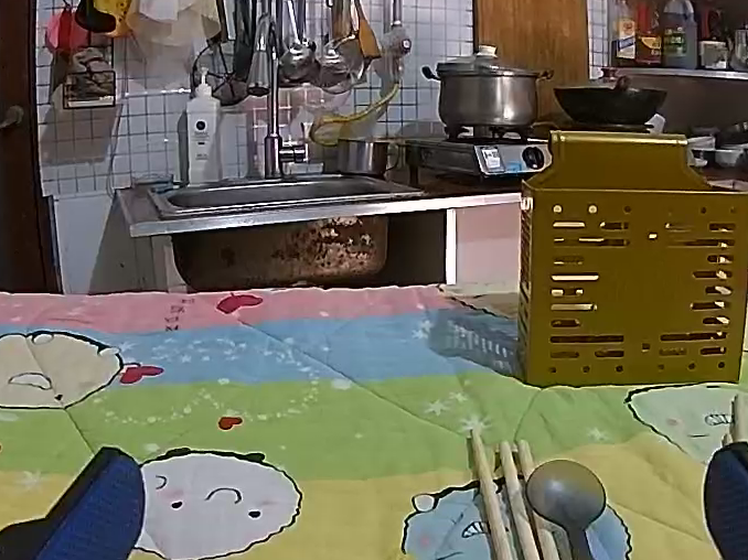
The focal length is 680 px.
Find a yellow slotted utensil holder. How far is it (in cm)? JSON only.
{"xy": [637, 279], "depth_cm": 42.3}
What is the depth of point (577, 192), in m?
0.416
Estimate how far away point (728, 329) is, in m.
0.427
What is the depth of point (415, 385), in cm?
43.5
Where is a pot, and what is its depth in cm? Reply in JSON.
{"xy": [488, 97], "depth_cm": 156.9}
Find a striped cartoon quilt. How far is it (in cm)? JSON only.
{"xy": [256, 400], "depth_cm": 40.8}
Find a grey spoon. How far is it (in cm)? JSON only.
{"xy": [567, 494], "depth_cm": 27.9}
